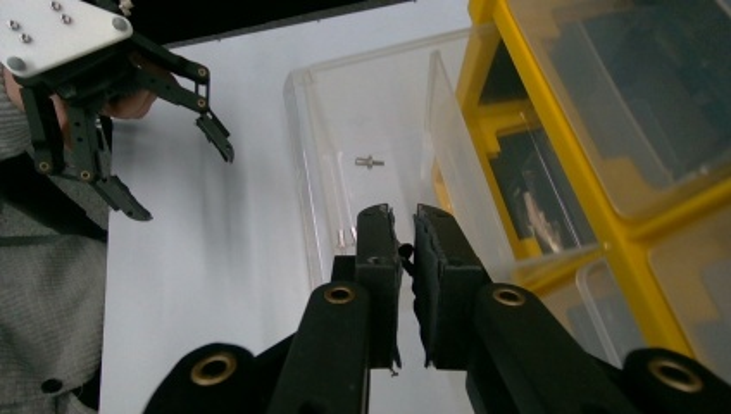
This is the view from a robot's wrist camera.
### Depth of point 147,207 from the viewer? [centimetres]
38.6 centimetres

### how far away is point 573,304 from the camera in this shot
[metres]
0.172 metres

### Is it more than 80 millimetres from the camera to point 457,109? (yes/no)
yes

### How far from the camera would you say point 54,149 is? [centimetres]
24.6 centimetres

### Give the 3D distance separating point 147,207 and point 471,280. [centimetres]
39.7 centimetres

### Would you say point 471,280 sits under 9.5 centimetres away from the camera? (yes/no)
yes

